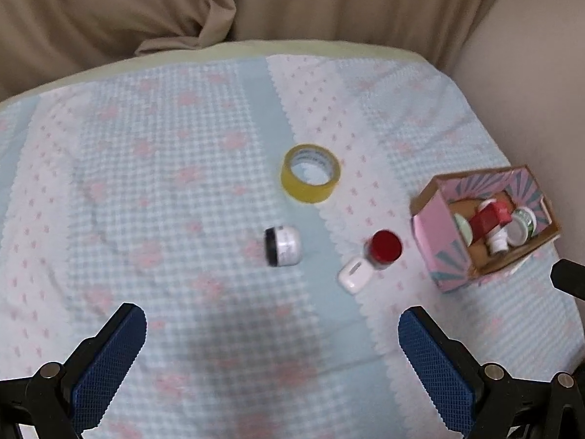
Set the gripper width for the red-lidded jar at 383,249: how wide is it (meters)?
About 0.059 meters, judging by the image.
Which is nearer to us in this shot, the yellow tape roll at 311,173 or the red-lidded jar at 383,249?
The closer one is the red-lidded jar.
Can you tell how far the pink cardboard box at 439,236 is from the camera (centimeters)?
The depth is 43.3 centimeters.
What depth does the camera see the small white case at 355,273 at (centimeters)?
Around 44.3 centimeters.
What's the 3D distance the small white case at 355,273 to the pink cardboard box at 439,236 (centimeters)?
Roughly 15.5 centimeters.
